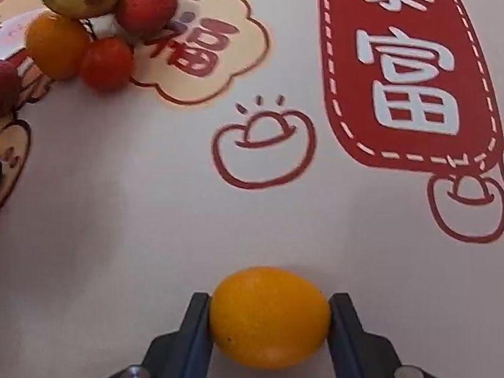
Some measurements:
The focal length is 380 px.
**Question:** The small orange citrus at [270, 319] width (cm)?
**Answer:** 3.5

**Question:** What's the depth to the small orange citrus at [270, 319] (cm)?
**Answer:** 10.3

